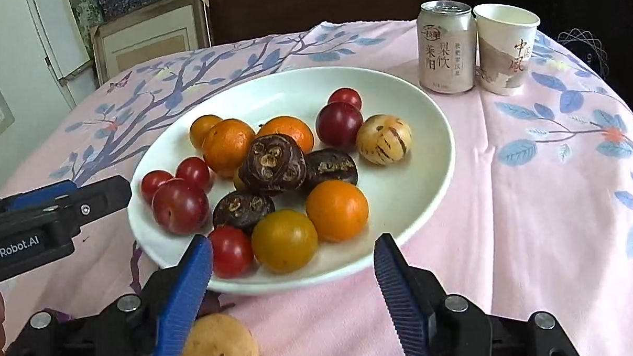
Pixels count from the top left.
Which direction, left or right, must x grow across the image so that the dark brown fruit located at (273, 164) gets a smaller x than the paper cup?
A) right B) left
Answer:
A
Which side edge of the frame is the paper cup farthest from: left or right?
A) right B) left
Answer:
B
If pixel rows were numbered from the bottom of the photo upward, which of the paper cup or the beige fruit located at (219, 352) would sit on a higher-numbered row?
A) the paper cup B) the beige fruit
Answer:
A
